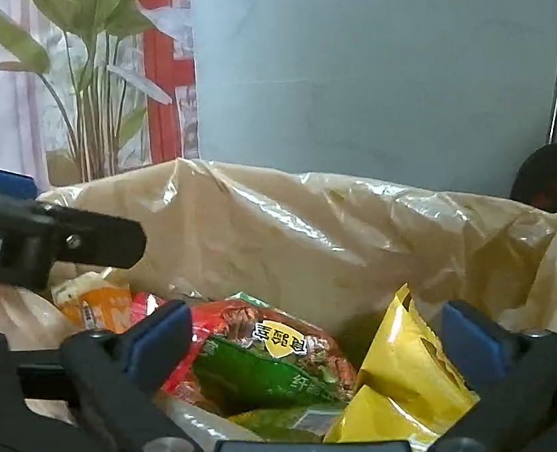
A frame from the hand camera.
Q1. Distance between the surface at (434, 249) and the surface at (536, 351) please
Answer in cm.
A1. Approximately 20.4 centimetres

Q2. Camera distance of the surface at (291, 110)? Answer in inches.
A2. Approximately 45.8 inches

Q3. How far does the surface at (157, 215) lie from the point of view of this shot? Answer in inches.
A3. Approximately 14.1 inches

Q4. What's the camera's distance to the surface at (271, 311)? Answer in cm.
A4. Approximately 31.1 centimetres

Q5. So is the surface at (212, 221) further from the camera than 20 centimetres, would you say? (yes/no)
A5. Yes

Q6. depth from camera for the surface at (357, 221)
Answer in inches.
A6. Approximately 12.2 inches

